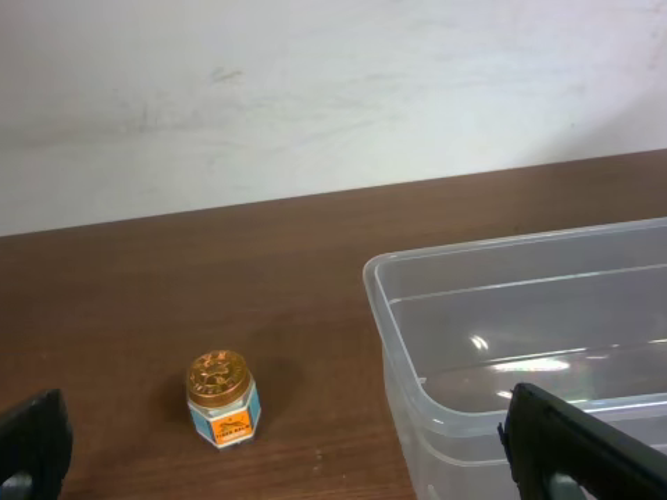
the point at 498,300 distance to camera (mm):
325
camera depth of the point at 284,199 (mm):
626
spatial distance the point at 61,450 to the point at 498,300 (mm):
292
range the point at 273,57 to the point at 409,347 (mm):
393
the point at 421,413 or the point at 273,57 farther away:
point at 273,57
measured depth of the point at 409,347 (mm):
325
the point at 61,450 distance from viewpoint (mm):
88
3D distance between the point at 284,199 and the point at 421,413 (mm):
466
